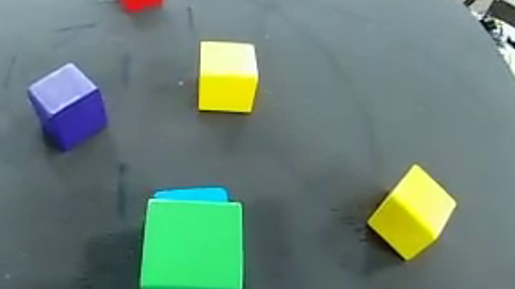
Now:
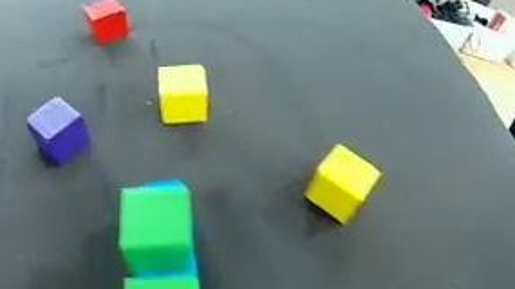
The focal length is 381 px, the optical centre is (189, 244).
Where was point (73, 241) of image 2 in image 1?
[73, 247]
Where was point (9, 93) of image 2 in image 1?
[16, 58]
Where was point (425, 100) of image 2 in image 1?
[489, 121]
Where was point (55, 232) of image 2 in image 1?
[51, 233]
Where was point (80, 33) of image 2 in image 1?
out of view
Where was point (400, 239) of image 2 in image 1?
[462, 282]
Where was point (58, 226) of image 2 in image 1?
[56, 226]
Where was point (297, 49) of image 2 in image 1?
[356, 43]
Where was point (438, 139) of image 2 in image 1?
[502, 168]
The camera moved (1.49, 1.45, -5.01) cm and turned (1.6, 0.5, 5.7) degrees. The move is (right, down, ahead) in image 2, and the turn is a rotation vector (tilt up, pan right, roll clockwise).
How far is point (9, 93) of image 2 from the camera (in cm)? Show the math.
Match in image 1: (16, 58)
Lens distortion: too large to triangulate
Estimated depth ~ 28.7 cm
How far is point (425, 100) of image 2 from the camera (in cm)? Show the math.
Match in image 1: (489, 121)
Lens distortion: too large to triangulate
Estimated depth ~ 27.9 cm
